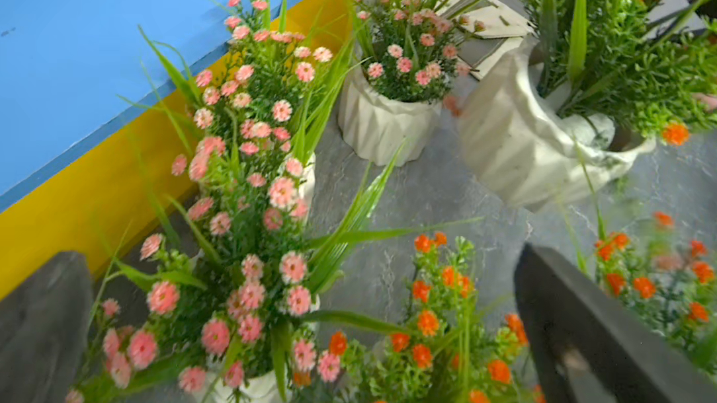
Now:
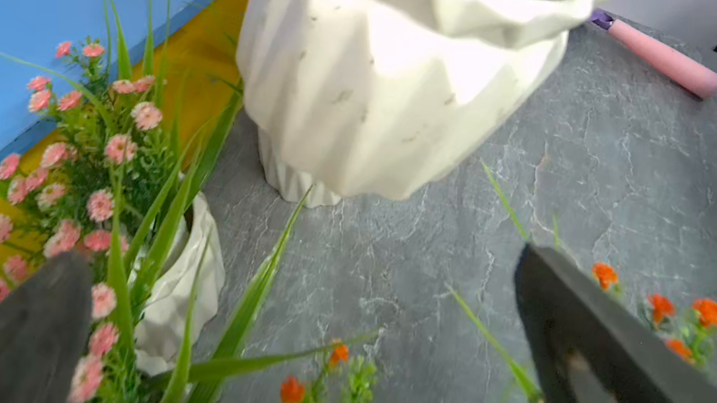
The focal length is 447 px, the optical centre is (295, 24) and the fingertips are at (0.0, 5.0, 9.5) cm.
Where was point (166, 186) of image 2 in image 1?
[315, 112]
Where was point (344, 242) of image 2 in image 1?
[407, 196]
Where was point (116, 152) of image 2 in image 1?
[303, 73]
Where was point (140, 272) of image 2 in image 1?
[303, 163]
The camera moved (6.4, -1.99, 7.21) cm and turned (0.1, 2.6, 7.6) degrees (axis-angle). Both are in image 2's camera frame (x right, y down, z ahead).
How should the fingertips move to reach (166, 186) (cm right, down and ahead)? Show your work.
Same point in image 1: (315, 112)
Lens distortion: small
Without the rotation = (315, 112) rotated by (-0.1, -2.6, -7.6) degrees = (306, 111)
Parallax in x = 306 − 166 = 140 px
Pixels from centre = 306 − 295 = 11 px
Depth = (focal length × move right − pixels from centre × move ahead) / parallax = (447 × 6.4 − 11 × 7.21) / 140 = (2860.8 − 79.31) / 140 = 2781.49 / 140 = 19.9 cm
Right of the camera ≈ -5.7 cm
Down from the camera ≈ 6.8 cm
Offset = (right, down, depth) − fingertips = (-5.7, 6.8, 19.9) − (0.0, 5.0, 9.5) = (-5.7, 1.8, 10.4) cm
Between the fingers? no
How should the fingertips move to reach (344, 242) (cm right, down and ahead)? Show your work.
Same point in image 1: (407, 196)
Lens distortion: small
Without the rotation = (407, 196) rotated by (-0.1, -2.6, -7.6) degrees = (407, 180)
Parallax in x = 407 − 344 = 63 px
Pixels from centre = 407 − 295 = 112 px
Depth = (focal length × move right − pixels from centre × move ahead) / parallax = (447 × 6.4 − 112 × 7.21) / 63 = (2860.8 − 807.52) / 63 = 2053.28 / 63 = 32.6 cm
Right of the camera ≈ 3.6 cm
Down from the camera ≈ 14.9 cm
Offset = (right, down, depth) − fingertips = (3.6, 14.9, 32.6) − (0.0, 5.0, 9.5) = (3.6, 9.9, 23.1) cm
Between the fingers? no
